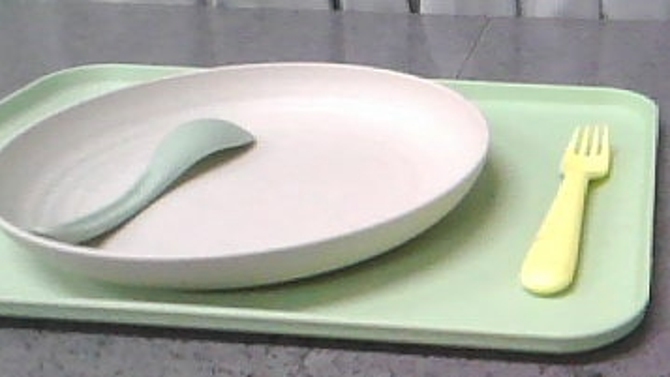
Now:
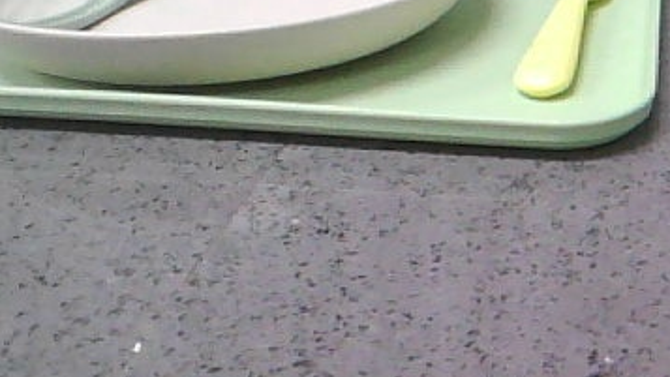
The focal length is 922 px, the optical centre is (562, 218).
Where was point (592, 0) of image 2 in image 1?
[591, 180]
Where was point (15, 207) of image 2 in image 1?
out of view
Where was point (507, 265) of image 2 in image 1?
out of view
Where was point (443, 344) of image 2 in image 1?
out of view
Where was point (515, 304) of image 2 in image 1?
out of view
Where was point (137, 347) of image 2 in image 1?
out of view
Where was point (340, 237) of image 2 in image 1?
out of view
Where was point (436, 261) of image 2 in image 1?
out of view
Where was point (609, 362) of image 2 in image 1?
out of view
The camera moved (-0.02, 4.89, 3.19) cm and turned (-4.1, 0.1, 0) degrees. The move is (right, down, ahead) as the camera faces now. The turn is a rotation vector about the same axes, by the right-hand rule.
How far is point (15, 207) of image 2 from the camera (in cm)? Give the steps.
Match in image 1: out of view, so can't triangulate
Depth: about 28.4 cm
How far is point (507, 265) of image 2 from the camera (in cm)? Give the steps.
Match in image 1: out of view, so can't triangulate
Depth: about 25.9 cm
